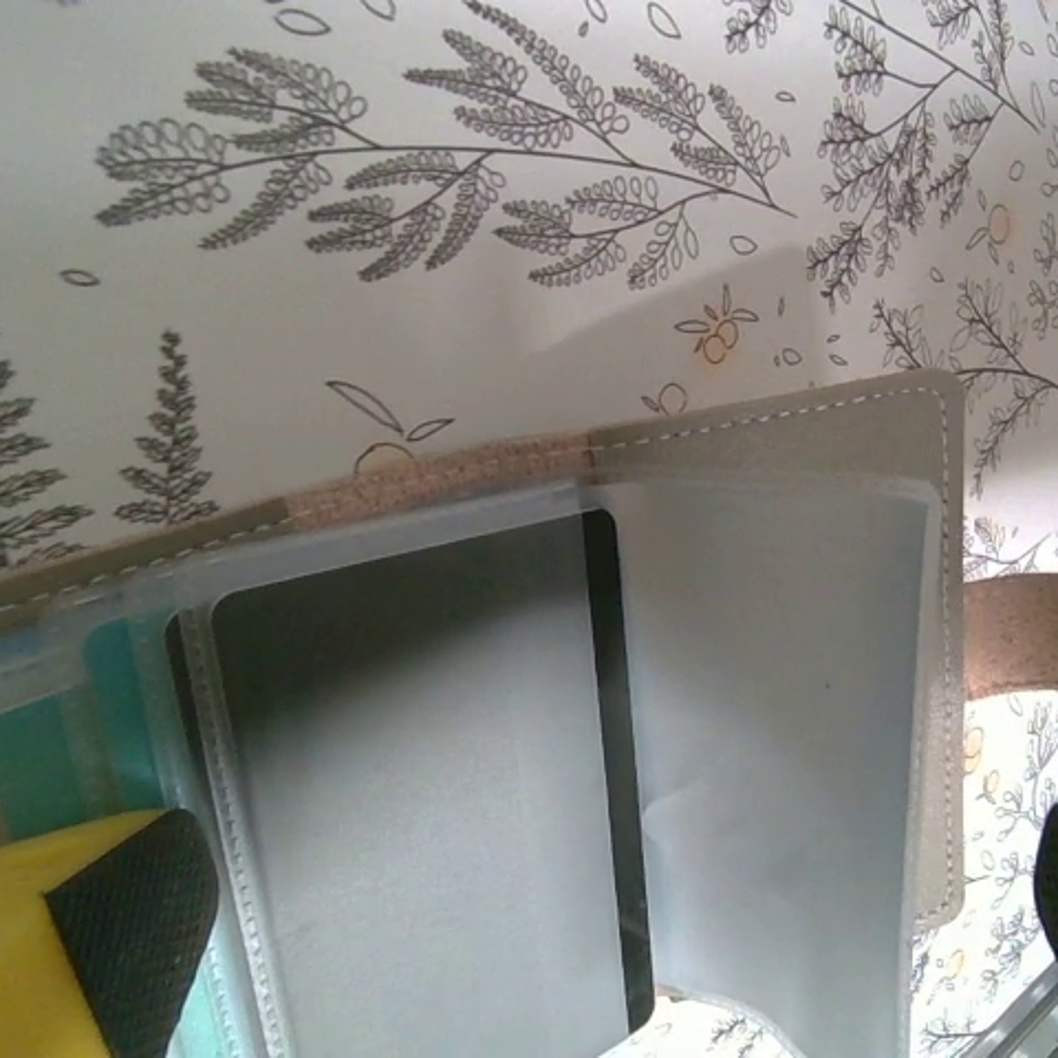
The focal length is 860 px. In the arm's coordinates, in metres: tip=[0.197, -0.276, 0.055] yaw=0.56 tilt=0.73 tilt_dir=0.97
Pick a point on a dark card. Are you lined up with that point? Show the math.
Dark card: pixel (422, 772)
Going straight down, the gripper lands at: (487, 761)
Error right in the picture ≈ -0.010 m
Error up in the picture ≈ 0.001 m
Picture right, in the arm's axes = (cos(yaw), sin(yaw)) = (cos(0.56), sin(0.56)) = (0.847, 0.531)
Picture up, in the arm's axes = (-sin(yaw), cos(yaw)) = (-0.531, 0.847)
Move = error right × picture right + error up × picture up = -0.010 × (0.847, 0.531) + 0.001 × (-0.531, 0.847) = (-0.009, -0.004) m
Target = tip + move = (0.197, -0.276) + (-0.009, -0.004) = (0.188, -0.280) m
Length of the move = √((-0.009)² + (-0.004)²) = 0.010 m
Lined up (within 0.02 m)? 0.010 < 0.02, so yes
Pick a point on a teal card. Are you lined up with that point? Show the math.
Teal card: pixel (56, 752)
Going straight down, the gripper lands at: (487, 761)
Error right in the picture ≈ -0.047 m
Error up in the picture ≈ 0.013 m
Picture right, in the arm's axes = (cos(yaw), sin(yaw)) = (cos(0.56), sin(0.56)) = (0.847, 0.531)
Picture up, in the arm's axes = (-sin(yaw), cos(yaw)) = (-0.531, 0.847)
Move = error right × picture right + error up × picture up = -0.047 × (0.847, 0.531) + 0.013 × (-0.531, 0.847) = (-0.047, -0.014) m
Target = tip + move = (0.197, -0.276) + (-0.047, -0.014) = (0.150, -0.290) m
Length of the move = √((-0.047)² + (-0.014)²) = 0.049 m
Lined up (within 0.02 m)? 0.049 ≥ 0.02, so no
